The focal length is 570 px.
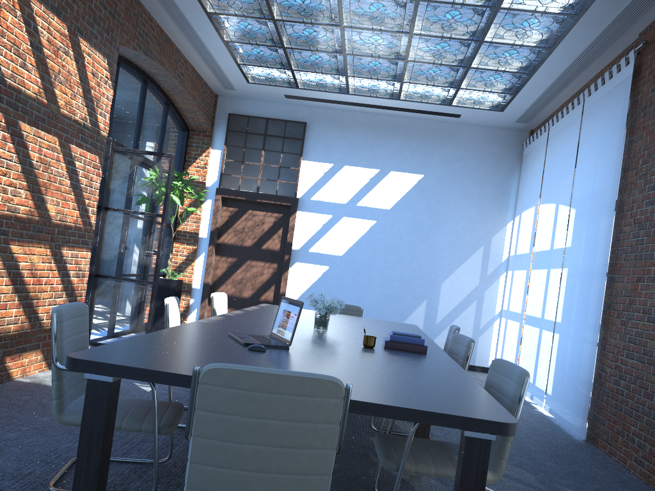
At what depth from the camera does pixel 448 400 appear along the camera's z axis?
239cm

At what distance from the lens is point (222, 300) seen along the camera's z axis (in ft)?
19.3

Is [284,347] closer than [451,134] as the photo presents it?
Yes

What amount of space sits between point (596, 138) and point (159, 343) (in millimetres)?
5249

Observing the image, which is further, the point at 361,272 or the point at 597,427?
the point at 361,272

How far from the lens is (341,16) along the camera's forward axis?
6.05 meters

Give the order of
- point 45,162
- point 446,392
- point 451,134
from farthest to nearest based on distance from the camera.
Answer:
point 451,134 > point 45,162 > point 446,392

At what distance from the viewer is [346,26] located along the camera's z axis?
247 inches

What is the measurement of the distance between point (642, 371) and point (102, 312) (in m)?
5.84

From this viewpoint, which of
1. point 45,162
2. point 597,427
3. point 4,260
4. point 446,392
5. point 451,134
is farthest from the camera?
point 451,134

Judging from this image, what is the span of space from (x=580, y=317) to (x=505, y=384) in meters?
3.30

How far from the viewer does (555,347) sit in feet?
21.2

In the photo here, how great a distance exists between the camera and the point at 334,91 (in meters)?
8.58

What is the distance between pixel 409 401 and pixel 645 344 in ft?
10.7

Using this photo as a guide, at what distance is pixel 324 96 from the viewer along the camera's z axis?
8.88m

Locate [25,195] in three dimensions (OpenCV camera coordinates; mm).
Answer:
(-2499, -597, 4686)

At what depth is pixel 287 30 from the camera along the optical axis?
6.61 metres

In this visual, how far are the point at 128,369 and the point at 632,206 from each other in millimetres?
4738

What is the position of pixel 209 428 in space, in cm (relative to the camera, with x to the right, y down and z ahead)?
(-41, 55, 195)

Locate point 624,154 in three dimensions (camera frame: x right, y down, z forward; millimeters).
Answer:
(2887, -1106, 5508)

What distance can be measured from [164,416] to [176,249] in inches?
269

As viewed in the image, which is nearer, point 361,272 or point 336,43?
point 336,43

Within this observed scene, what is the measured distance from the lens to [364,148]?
941 centimetres
